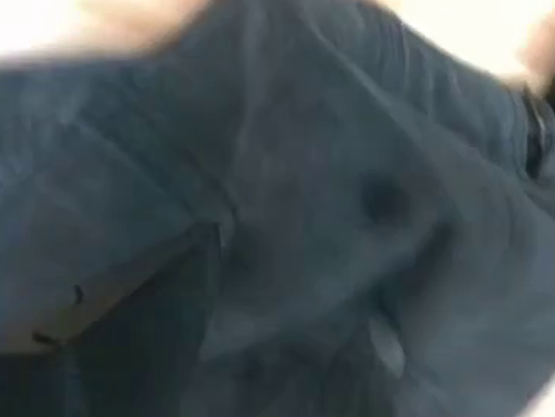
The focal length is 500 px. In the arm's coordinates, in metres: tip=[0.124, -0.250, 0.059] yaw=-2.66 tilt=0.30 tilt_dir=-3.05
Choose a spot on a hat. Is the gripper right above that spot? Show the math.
Hat: pixel (324, 169)
Where the gripper would land: (328, 127)
Offset right in the picture ≈ -0.002 m
Offset up in the picture ≈ -0.015 m
Picture right, in the arm's axes = (cos(yaw), sin(yaw)) = (cos(-2.66), sin(-2.66)) = (-0.886, -0.463)
Picture up, in the arm's axes = (-sin(yaw), cos(yaw)) = (0.463, -0.886)
Move = offset right * picture right + offset up * picture up = -0.002 * (-0.886, -0.463) + (-0.015) * (0.463, -0.886) = (-0.005, 0.014) m
New position = tip + move = (0.124, -0.250) + (-0.005, 0.014) = (0.119, -0.236) m
Length of the move = sqrt((-0.005)^2 + 0.014^2) = 0.015 m
Lined up (within 0.02 m)? 0.015 < 0.02, so yes
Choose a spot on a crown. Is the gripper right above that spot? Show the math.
Crown: pixel (388, 239)
Where the gripper would land: (328, 127)
Offset right in the picture ≈ 0.018 m
Offset up in the picture ≈ -0.042 m
Picture right, in the arm's axes = (cos(yaw), sin(yaw)) = (cos(-2.66), sin(-2.66)) = (-0.886, -0.463)
Picture up, in the arm's axes = (-sin(yaw), cos(yaw)) = (0.463, -0.886)
Move = offset right * picture right + offset up * picture up = 0.018 * (-0.886, -0.463) + (-0.042) * (0.463, -0.886) = (-0.035, 0.029) m
New position = tip + move = (0.124, -0.250) + (-0.035, 0.029) = (0.089, -0.221) m
Length of the move = sqrt((-0.035)^2 + 0.029^2) = 0.045 m
Lined up (within 0.02 m)? 0.045 >= 0.02, so no
